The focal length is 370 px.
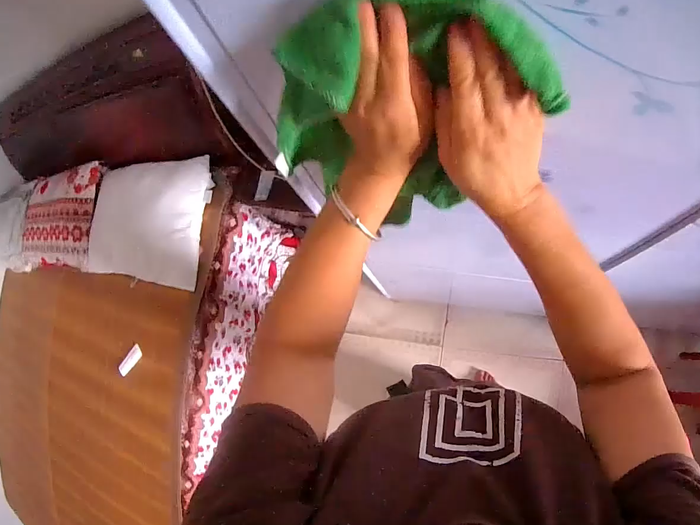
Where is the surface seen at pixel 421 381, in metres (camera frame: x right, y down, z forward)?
(0.105, 0.178, 0.521)

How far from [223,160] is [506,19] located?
115.5 centimetres

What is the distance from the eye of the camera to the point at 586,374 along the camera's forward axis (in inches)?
10.81

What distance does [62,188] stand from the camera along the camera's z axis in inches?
51.94

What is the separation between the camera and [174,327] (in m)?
1.133

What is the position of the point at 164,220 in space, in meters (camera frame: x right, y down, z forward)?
(-0.658, -0.152, 1.169)

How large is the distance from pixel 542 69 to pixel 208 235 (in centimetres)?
113.5

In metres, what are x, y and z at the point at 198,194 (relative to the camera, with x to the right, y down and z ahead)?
(-0.509, -0.229, 1.136)

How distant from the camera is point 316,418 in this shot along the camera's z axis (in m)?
0.323

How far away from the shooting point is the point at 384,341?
4.975 ft

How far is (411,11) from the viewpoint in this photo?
0.578ft

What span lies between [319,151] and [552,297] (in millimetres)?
253

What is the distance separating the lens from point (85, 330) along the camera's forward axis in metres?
1.273

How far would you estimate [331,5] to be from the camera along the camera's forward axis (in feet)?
0.518

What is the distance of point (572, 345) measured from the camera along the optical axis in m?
0.272

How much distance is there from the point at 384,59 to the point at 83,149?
5.611ft
